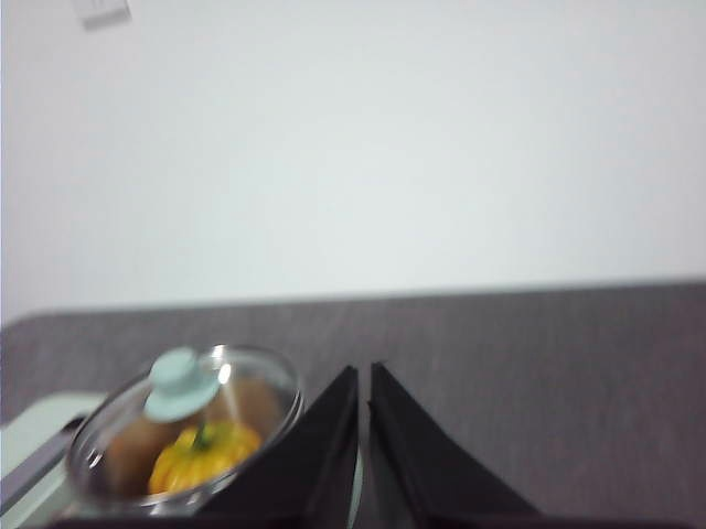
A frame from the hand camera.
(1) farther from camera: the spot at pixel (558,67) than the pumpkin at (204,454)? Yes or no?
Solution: Yes
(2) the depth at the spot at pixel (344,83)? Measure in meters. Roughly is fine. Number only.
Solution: 0.70
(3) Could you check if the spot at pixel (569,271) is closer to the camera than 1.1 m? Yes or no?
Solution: Yes
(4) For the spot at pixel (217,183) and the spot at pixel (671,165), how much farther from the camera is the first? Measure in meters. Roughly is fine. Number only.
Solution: 0.16
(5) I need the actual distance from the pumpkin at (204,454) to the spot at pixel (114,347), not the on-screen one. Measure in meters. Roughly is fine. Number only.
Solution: 0.51
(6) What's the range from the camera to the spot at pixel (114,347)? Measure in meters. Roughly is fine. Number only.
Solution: 0.79
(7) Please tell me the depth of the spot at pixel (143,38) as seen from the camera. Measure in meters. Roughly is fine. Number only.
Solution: 0.73
